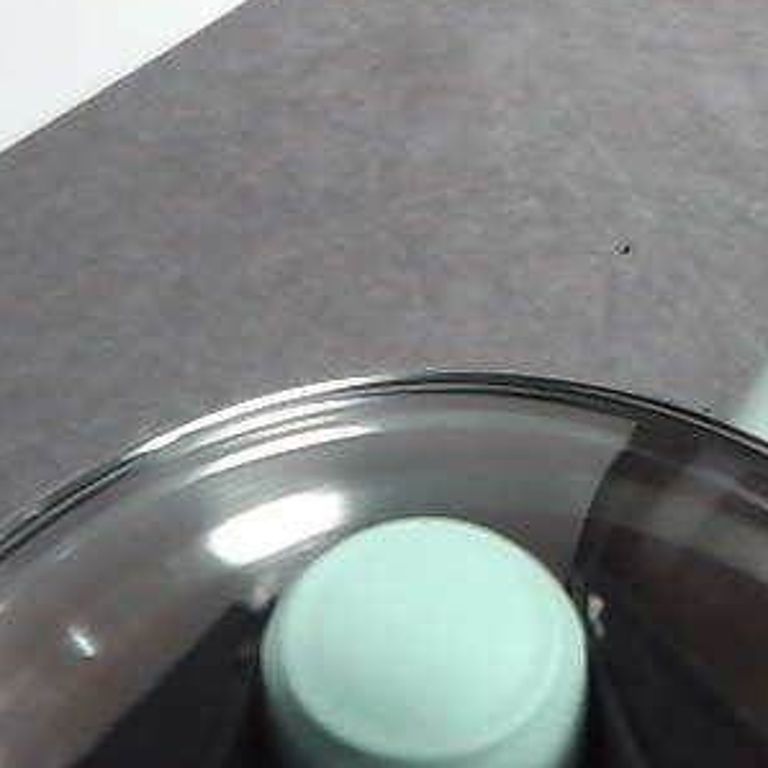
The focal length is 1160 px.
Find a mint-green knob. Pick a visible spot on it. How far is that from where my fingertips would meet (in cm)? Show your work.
Where the fingertips would meet: pixel (434, 618), depth ≈ 12.3 cm
Mint-green knob: pixel (425, 684), depth ≈ 10.2 cm
Forward = object depth - fingertip depth = 10.2 - 12.3 = -2.1 cm
Right of the fingertips ≈ -0.1 cm
Down from the fingertips ≈ 0.1 cm
Distance = sqrt(forward^2 + right^2 + down^2) = sqrt((-2.1)^2 + (-0.1)^2 + 0.1^2) = 2.1 cm
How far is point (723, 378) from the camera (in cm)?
39.2
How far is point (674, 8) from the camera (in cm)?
59.2
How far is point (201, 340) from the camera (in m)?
0.429
